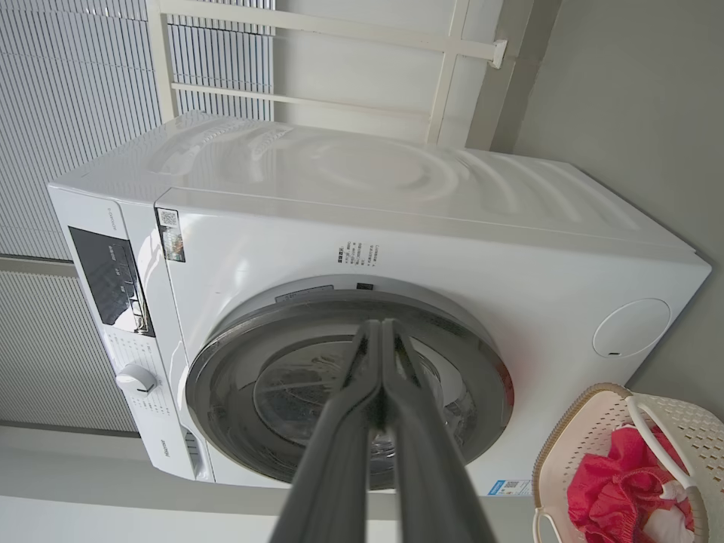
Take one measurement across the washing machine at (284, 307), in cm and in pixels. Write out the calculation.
Real size ≈ 75.0 cm
Opposite edges: (80, 280), (646, 356)
Apparent size = √((646 − 80)² + (356 − 280)²) = 571 px
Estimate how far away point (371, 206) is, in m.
0.454
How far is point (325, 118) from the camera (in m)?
1.166
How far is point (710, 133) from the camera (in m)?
0.460
